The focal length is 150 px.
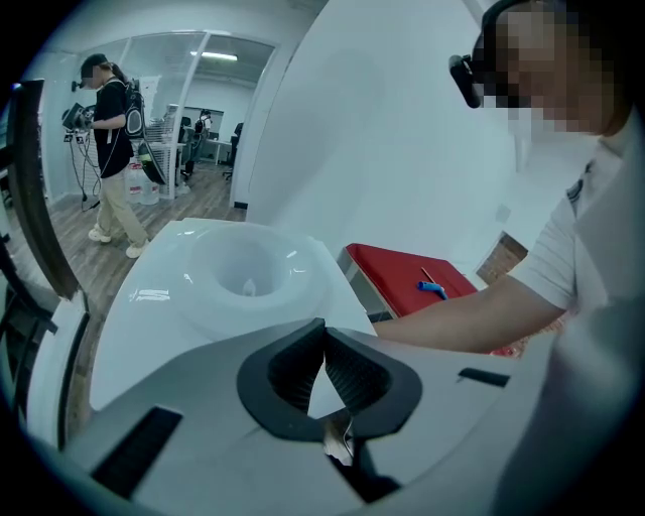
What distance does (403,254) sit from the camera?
2.468 ft

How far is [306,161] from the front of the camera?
360 mm

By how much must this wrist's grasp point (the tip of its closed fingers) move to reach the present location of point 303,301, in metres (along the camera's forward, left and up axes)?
(0.053, 0.029, 0.001)

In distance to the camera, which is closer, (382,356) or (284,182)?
(382,356)

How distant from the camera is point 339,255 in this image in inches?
24.46

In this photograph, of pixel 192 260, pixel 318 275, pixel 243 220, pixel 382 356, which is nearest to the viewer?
pixel 382 356

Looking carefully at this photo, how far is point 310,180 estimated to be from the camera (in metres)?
0.397

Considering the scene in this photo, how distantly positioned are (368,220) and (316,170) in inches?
10.81

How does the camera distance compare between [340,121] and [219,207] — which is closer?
[340,121]

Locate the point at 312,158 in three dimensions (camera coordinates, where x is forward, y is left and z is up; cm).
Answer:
(36.0, 2.6, 25.1)

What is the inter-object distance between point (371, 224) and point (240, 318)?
1.822 feet

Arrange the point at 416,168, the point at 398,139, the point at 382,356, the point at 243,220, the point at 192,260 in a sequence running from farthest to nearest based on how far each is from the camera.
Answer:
the point at 243,220
the point at 416,168
the point at 398,139
the point at 192,260
the point at 382,356

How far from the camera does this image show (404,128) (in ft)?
1.210

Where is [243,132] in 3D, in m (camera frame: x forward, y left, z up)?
(1.496, 1.012, 1.554)

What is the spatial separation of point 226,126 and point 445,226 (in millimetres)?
5501

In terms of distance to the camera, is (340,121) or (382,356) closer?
(382,356)

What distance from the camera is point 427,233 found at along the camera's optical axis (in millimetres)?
764

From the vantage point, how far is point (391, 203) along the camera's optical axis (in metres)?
0.544

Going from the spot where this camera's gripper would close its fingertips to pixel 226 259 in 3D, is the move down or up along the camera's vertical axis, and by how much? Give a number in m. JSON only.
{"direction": "up", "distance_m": 0.047}

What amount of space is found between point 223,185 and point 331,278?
3366mm

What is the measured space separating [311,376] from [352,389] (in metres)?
0.030

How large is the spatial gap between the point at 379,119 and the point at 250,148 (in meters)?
1.922

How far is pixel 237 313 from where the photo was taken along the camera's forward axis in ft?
0.393

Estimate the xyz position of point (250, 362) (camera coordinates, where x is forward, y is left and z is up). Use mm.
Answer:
(54, 31, -47)

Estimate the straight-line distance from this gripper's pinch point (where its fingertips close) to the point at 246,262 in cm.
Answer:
13.3

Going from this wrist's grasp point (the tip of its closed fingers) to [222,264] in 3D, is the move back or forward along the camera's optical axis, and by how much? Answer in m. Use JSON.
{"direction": "forward", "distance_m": 0.052}

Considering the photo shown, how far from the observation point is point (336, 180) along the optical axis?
1.381ft
